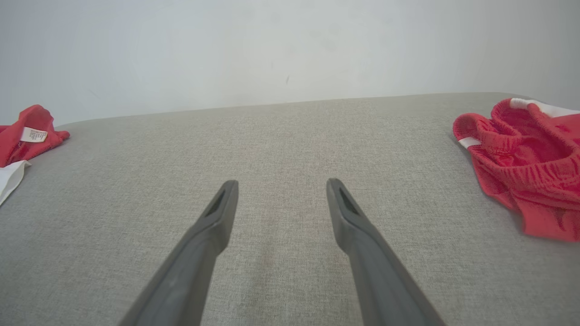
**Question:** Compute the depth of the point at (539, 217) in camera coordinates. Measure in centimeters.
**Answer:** About 14.7cm from the camera.

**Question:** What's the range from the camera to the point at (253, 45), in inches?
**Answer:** Somewhere near 19.1in.

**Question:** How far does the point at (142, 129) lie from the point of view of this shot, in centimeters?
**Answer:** Looks like 33.9cm.

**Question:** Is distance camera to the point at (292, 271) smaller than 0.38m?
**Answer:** Yes

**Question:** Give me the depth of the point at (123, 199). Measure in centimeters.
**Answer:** About 22.2cm.

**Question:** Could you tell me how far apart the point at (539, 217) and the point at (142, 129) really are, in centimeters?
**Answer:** Approximately 45.5cm.

